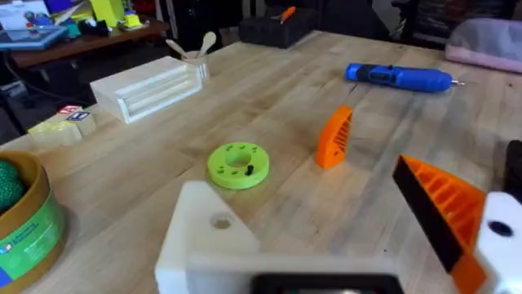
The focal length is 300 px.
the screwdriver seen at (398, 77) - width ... 4 cm.
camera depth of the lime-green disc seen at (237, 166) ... 44 cm.
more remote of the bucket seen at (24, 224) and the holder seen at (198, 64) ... The holder.
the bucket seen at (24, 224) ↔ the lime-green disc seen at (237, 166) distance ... 25 cm.
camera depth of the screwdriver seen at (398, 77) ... 62 cm.
